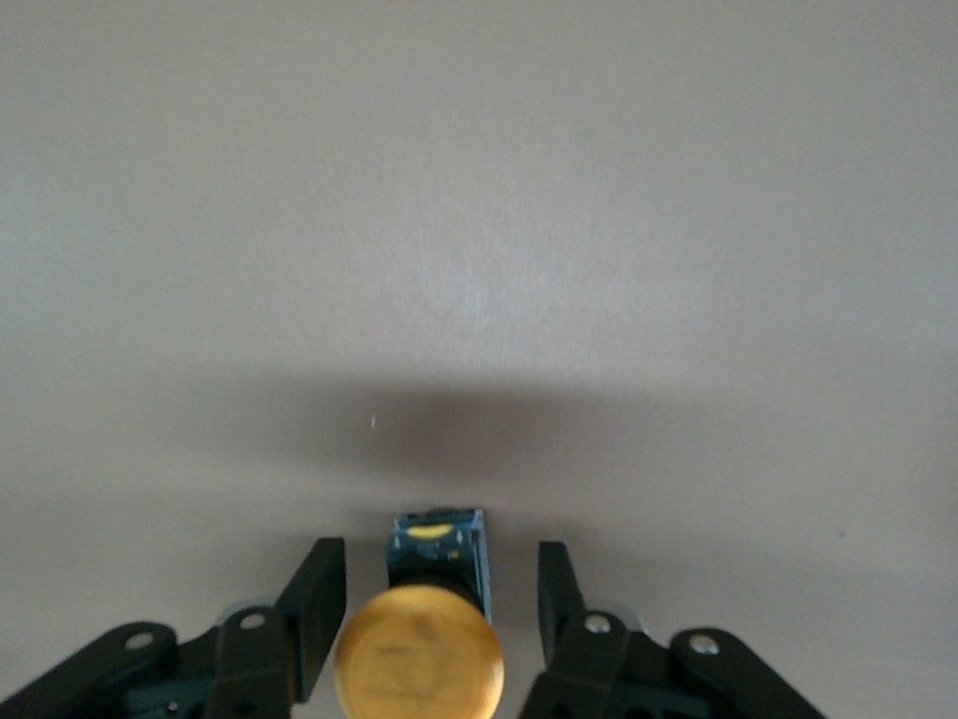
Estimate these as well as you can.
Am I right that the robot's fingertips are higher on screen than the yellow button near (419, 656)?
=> Yes.
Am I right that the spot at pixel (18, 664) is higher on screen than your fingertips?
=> No.
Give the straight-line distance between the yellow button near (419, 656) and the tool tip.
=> The separation between the fingertips and the yellow button near (419, 656) measures 1.6 in.
